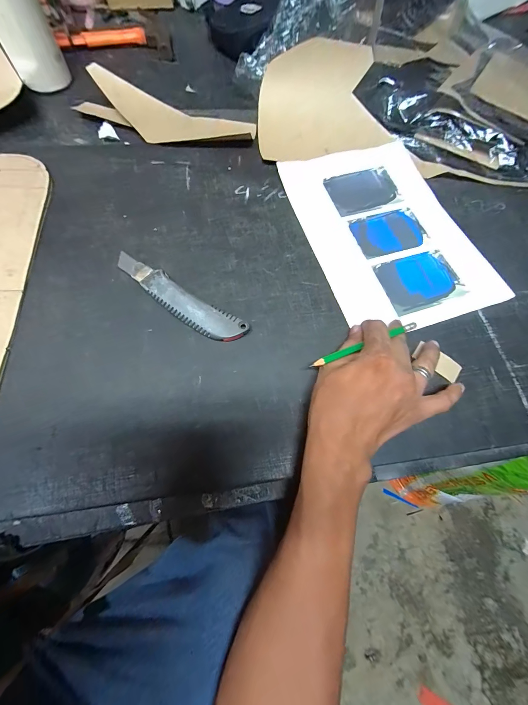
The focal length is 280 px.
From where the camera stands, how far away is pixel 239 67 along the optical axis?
18.38 inches

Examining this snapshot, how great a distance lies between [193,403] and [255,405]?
6.4 cm

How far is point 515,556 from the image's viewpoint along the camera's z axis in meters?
0.908

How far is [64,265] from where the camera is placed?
0.338 meters

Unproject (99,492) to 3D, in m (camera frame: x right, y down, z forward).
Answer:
(-0.150, 0.128, 0.256)

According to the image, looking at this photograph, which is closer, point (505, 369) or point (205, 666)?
point (205, 666)

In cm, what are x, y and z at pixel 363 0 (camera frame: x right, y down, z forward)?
(16.7, -58.7, 47.1)

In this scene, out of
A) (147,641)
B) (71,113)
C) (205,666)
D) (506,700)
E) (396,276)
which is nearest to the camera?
(205,666)

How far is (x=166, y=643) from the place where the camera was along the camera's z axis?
242 millimetres

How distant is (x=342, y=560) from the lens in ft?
0.711

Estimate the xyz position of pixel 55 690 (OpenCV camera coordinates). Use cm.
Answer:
(-19.3, 31.1, 26.0)

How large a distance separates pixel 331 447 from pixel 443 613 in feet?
3.557

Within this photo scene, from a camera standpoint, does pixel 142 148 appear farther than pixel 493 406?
Yes

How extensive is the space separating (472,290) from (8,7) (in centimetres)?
75.5

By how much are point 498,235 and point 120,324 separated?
0.521 m

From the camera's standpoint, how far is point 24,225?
0.345m

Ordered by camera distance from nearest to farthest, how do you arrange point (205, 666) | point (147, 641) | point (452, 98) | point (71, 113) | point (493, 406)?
point (205, 666)
point (147, 641)
point (493, 406)
point (452, 98)
point (71, 113)

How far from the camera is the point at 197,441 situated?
10.94 inches

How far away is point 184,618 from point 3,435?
0.234 metres

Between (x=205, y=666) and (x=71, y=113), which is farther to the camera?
(x=71, y=113)

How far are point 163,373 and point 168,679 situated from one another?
0.255 m

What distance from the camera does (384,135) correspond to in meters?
0.455

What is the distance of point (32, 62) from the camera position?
45.2 centimetres
